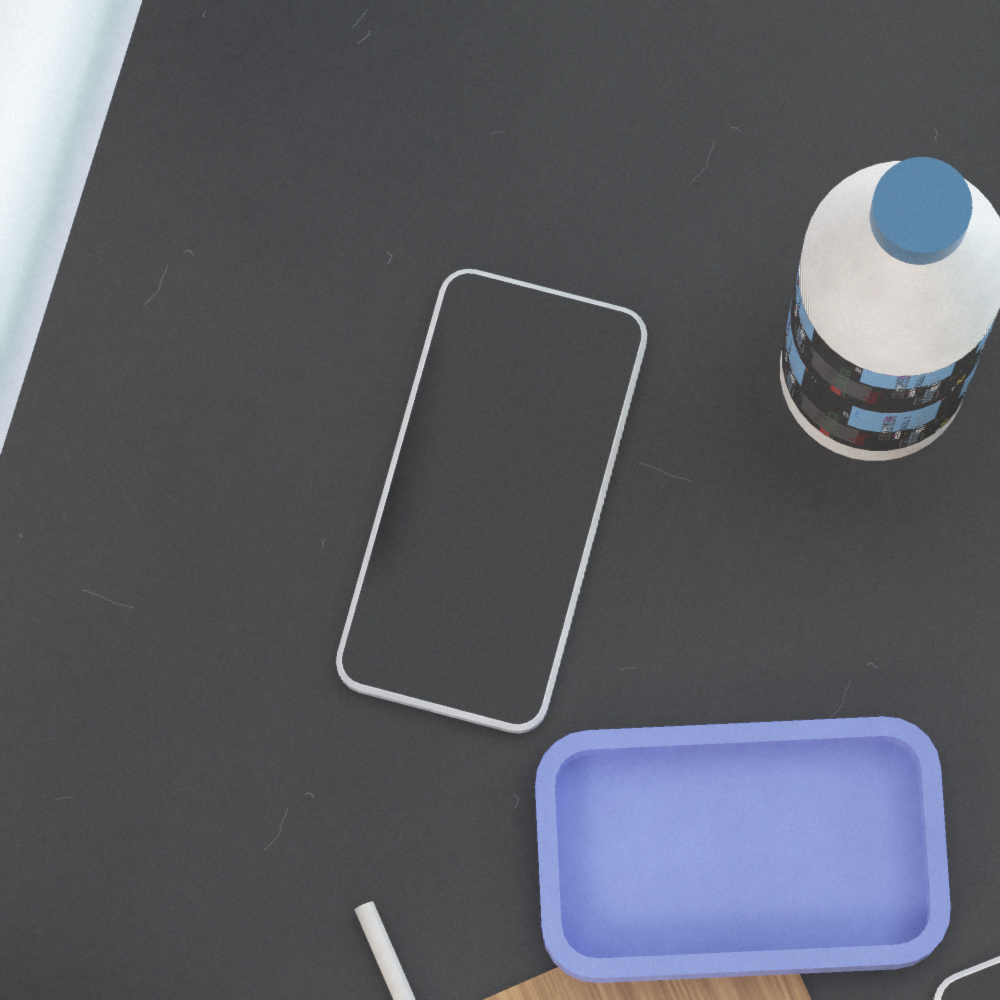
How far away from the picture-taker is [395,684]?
1396 mm

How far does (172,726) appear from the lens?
1.40 metres

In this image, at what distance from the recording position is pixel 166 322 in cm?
143.3

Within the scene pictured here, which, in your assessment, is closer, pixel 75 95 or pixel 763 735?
pixel 75 95

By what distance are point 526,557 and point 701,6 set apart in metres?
0.21

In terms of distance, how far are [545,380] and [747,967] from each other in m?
0.21

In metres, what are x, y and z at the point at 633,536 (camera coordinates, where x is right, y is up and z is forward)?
(0.046, -0.013, 1.414)

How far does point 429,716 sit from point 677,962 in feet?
0.40

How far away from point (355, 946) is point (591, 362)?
0.22m

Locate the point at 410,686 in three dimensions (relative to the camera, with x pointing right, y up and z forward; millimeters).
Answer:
(-30, -63, 1396)

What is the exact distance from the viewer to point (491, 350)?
1421 mm

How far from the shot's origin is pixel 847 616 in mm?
1407

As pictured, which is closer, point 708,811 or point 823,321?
point 823,321

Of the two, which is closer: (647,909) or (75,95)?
(75,95)

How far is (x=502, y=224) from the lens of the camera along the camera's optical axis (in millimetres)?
1439

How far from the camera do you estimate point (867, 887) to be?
1.38m

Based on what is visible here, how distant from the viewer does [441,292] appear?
4.680ft

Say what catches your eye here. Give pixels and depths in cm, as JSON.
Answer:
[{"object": "bottle", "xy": [890, 308], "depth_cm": 126.7}, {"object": "phone", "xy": [492, 501], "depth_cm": 140.9}]
